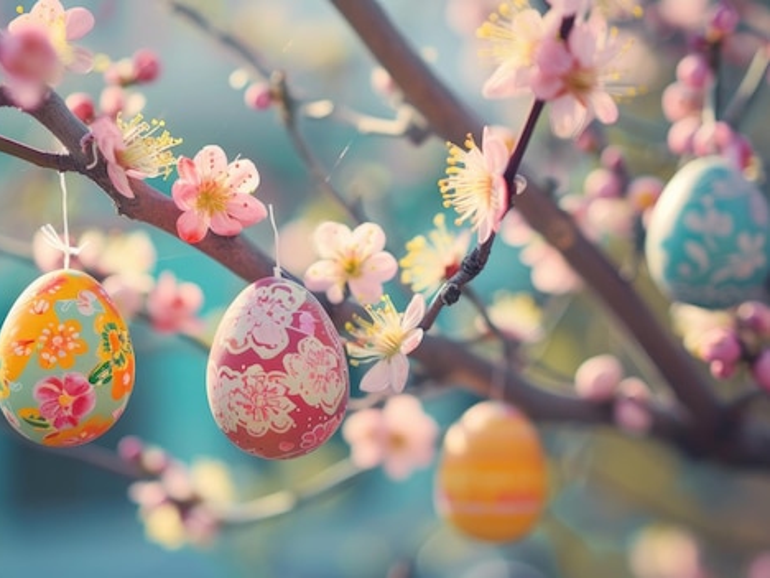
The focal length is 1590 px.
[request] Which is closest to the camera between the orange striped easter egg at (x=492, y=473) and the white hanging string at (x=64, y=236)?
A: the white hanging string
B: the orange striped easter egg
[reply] A
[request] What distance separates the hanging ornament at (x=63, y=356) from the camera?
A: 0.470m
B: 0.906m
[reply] A
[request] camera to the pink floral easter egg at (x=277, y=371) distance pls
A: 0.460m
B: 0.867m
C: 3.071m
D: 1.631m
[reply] A
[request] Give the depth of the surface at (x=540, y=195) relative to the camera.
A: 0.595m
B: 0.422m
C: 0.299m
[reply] A
